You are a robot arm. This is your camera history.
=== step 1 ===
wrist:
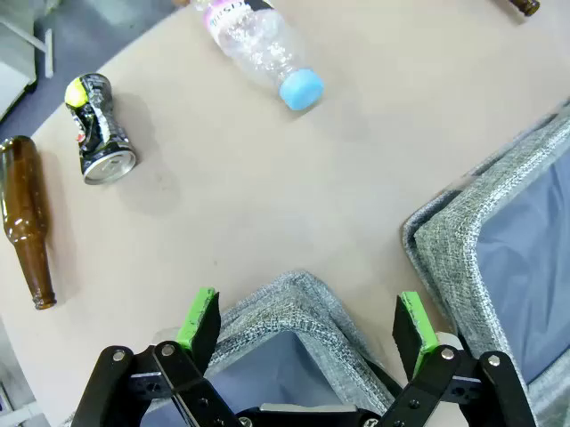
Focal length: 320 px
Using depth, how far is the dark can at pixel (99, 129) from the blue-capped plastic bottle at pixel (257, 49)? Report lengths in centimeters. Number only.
15.3
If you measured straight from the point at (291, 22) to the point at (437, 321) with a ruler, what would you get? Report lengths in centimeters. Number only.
29.2
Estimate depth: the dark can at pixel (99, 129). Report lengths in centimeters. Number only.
24.3
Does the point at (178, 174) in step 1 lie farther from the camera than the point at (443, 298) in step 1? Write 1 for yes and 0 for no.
1
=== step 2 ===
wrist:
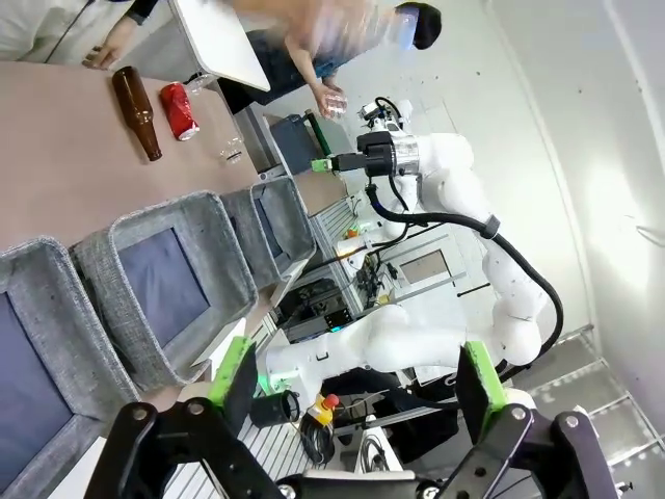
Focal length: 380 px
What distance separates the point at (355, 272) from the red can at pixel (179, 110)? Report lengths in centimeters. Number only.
153.8
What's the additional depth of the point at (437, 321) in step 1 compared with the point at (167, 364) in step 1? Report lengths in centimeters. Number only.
13.1
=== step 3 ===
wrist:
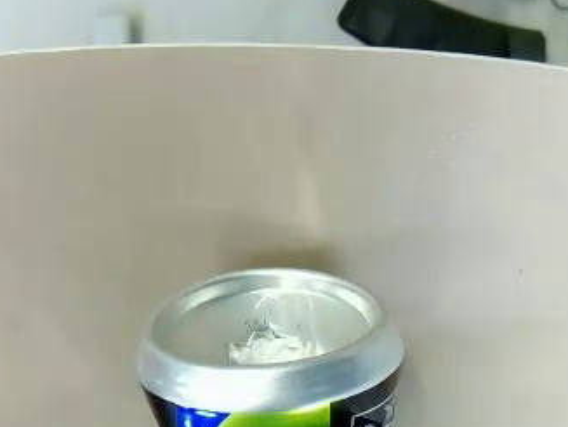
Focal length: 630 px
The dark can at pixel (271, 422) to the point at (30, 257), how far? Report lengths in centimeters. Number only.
7.2
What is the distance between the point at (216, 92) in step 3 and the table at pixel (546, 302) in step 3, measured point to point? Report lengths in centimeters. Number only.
9.6
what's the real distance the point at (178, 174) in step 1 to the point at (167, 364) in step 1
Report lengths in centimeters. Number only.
20.4
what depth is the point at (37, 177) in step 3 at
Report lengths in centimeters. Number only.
13.4
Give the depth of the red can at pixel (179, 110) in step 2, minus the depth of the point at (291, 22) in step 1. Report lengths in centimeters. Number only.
45.1
